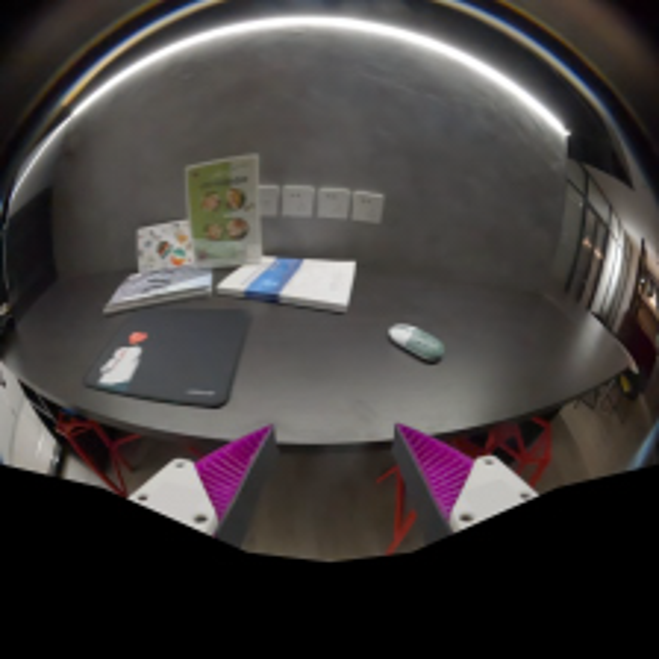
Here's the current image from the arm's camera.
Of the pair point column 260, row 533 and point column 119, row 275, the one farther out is point column 260, row 533.
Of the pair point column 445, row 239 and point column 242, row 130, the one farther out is point column 445, row 239.
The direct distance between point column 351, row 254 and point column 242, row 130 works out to 52 cm.
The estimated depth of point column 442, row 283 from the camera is 77 cm.
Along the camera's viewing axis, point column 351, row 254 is 78 cm out.
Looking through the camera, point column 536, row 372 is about 42 cm away.
